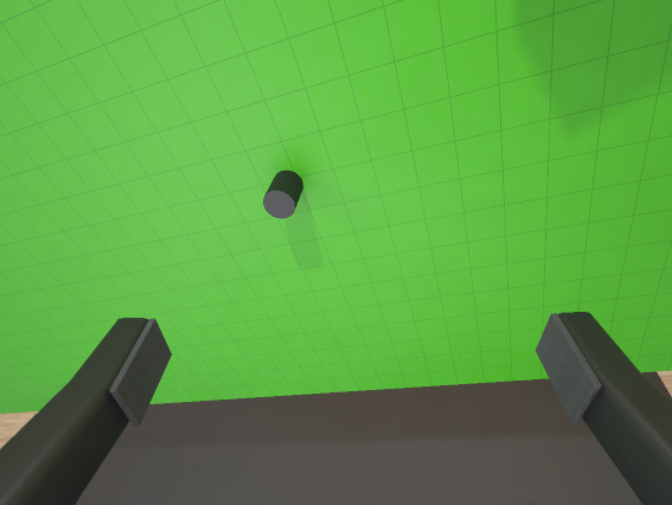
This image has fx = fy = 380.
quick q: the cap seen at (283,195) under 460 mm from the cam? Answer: Yes.
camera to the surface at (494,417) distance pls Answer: Depth: 57.4 cm.
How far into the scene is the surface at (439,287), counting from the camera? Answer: Close to 24.9 cm.
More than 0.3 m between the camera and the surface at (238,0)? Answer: No.
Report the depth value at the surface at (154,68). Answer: Close to 18.4 cm.
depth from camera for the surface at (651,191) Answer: Roughly 19.0 cm from the viewpoint.
